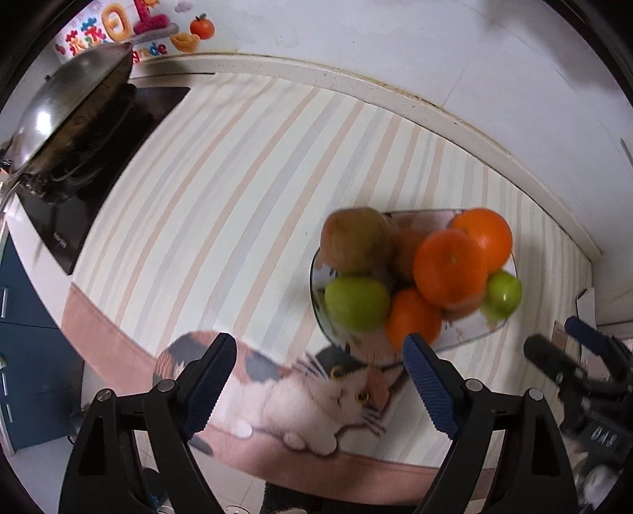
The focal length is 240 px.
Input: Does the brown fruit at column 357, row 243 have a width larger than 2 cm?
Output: yes
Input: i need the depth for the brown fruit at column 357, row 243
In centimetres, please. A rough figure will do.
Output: approximately 19 cm
